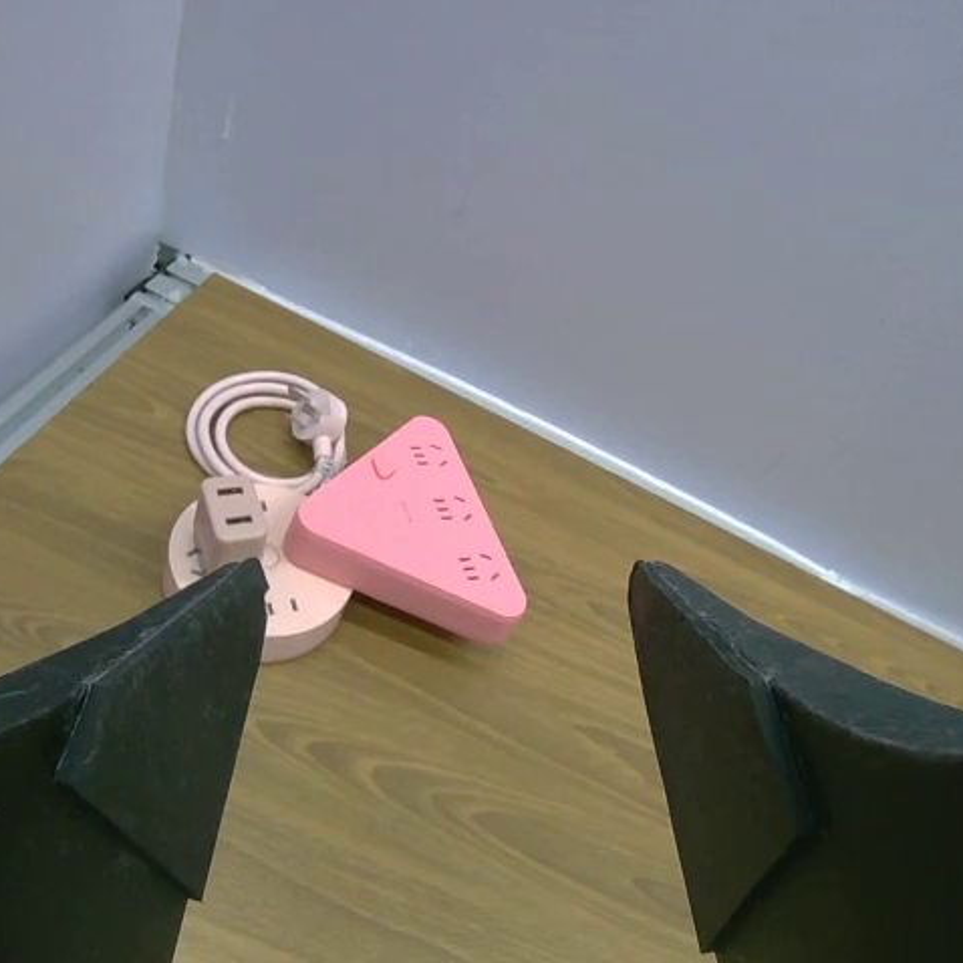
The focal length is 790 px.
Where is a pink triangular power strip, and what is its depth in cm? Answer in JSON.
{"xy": [414, 524], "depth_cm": 44.1}
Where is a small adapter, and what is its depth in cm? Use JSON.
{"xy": [232, 516], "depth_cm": 38.0}
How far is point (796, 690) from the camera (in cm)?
8.4
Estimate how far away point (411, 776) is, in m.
0.41
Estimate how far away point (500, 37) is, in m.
0.47
